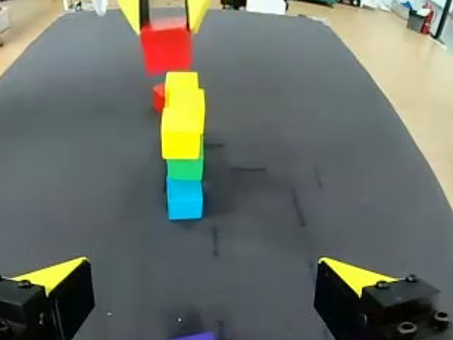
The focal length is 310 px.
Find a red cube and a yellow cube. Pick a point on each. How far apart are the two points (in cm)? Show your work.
Red cube: pixel (165, 39), depth ~ 18.7 cm
Yellow cube: pixel (181, 124), depth ~ 24.0 cm
Difference across the image ~ 5.0 cm
Depth difference = 24.0 - 18.7 = 5.3 cm
Straight-line distance = sqrt(difference across the image**2 + depth difference**2) = sqrt(5.0**2 + 5.3**2) = 7.3 cm
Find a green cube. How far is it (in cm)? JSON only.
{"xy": [187, 171], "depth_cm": 25.8}
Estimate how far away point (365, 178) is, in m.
0.334
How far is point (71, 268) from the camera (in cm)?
8.7
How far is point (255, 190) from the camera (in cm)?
31.2
